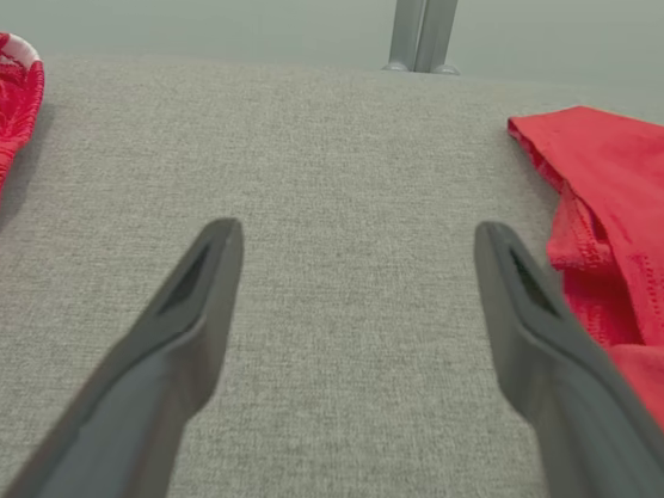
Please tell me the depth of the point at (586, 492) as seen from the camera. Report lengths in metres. 0.064 m
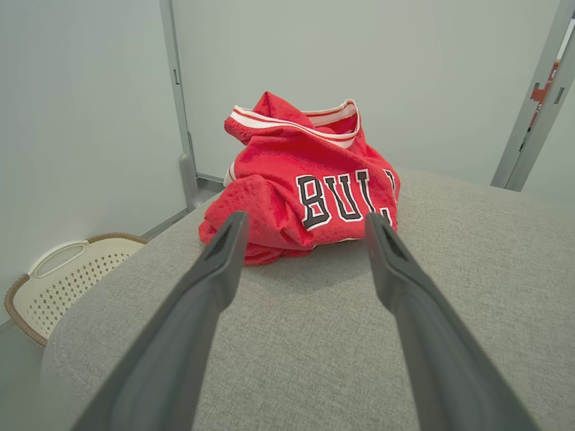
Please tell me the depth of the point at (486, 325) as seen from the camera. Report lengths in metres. 0.224 m
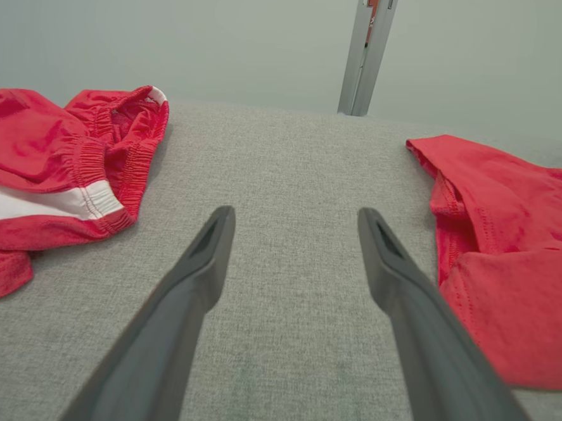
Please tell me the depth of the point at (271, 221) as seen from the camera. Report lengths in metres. 0.227 m
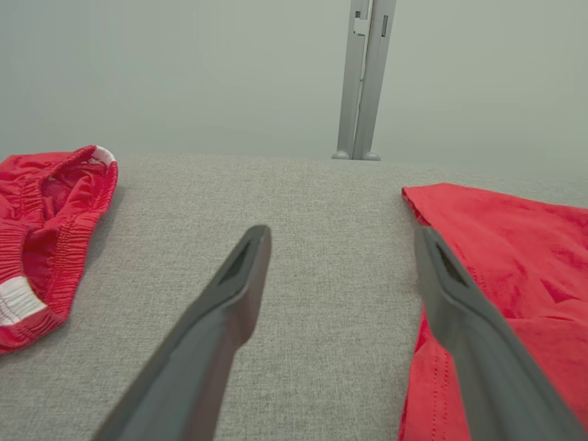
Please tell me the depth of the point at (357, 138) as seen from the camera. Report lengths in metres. 0.738 m
